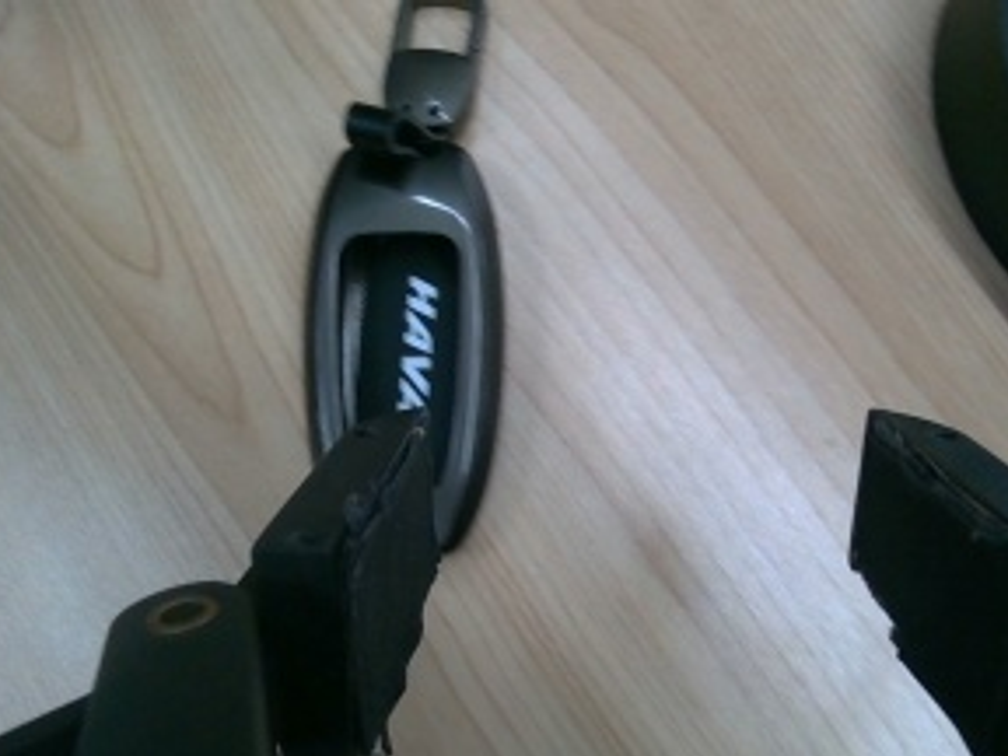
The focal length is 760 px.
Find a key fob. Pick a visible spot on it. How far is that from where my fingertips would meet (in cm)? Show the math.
Where the fingertips would meet: pixel (640, 463), depth ≈ 11.2 cm
Key fob: pixel (404, 299), depth ≈ 15.8 cm
Forward = object depth - fingertip depth = 15.8 - 11.2 = 4.6 cm
Right of the fingertips ≈ -4.5 cm
Down from the fingertips ≈ -3.1 cm
Total distance = sqrt(forward^2 + right^2 + down^2) = sqrt(4.6^2 + (-4.5)^2 + (-3.1)^2) = 7.1 cm
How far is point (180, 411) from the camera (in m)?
0.167
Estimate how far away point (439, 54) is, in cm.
17.7
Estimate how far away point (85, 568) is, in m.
0.159
